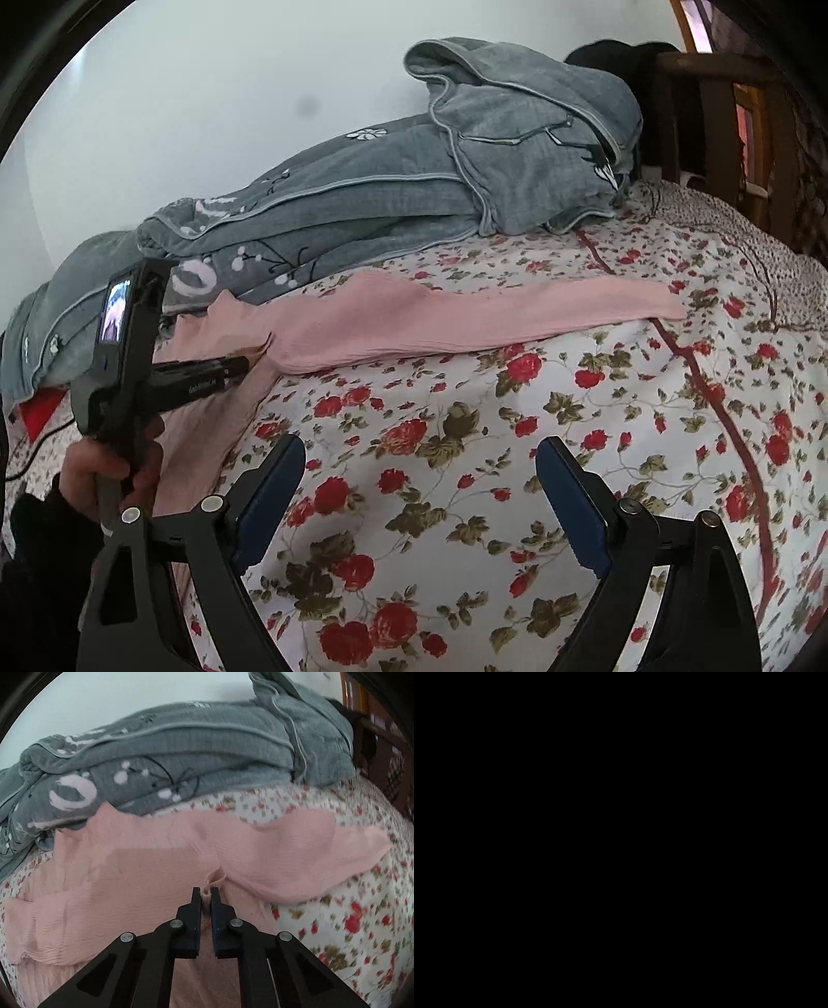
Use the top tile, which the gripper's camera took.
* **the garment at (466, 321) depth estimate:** 10.6in
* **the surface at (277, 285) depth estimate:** 17.3in
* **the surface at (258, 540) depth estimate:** 2.6in
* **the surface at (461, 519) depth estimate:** 5.0in
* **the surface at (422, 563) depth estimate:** 4.4in
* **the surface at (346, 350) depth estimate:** 10.5in
